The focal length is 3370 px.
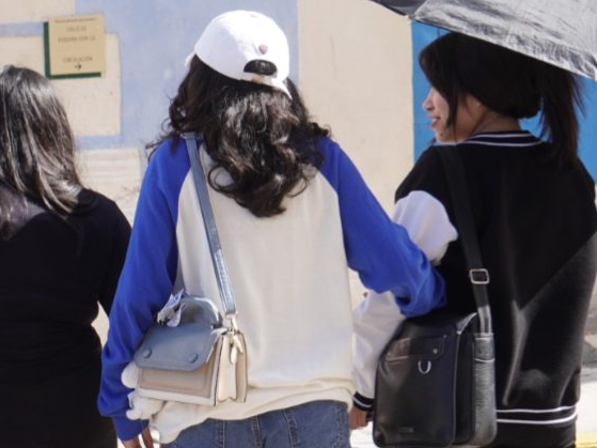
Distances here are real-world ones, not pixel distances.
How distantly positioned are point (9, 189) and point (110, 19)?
18.8 ft

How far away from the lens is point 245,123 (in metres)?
6.79

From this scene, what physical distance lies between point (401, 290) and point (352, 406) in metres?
0.49

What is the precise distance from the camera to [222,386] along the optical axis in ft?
21.5

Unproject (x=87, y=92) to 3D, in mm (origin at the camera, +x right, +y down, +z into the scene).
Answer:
(-819, -509, 13032)

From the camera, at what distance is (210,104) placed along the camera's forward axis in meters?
6.88

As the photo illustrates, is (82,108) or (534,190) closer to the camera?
(534,190)

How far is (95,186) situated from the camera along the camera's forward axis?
13009mm

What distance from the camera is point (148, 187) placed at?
269 inches

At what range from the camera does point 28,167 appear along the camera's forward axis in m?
7.42

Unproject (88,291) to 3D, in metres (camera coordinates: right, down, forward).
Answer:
(-0.46, 0.15, 7.42)

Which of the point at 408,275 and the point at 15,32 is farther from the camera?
the point at 15,32

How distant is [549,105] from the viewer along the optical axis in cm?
779

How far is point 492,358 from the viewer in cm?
720

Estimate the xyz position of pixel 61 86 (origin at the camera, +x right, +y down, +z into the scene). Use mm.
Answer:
(-911, -529, 12918)

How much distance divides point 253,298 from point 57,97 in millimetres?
1072

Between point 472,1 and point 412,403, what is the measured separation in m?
0.91

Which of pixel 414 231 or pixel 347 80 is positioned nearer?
pixel 414 231

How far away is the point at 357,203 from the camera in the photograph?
693 centimetres

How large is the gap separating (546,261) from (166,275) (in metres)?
1.12

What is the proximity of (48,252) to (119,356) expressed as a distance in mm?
536
